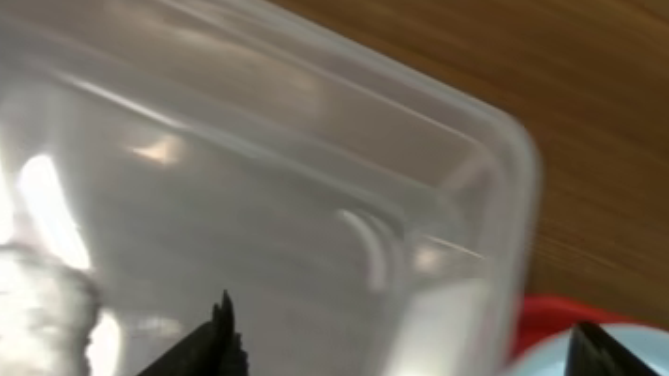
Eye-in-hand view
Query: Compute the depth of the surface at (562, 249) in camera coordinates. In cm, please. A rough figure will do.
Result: 30 cm
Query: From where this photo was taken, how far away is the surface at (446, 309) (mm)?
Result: 205 mm
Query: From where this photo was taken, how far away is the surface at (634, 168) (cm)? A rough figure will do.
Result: 32 cm
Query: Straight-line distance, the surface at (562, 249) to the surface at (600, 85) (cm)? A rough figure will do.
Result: 10 cm
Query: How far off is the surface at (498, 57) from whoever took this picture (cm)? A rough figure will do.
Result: 33 cm
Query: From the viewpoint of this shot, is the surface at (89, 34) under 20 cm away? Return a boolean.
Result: False
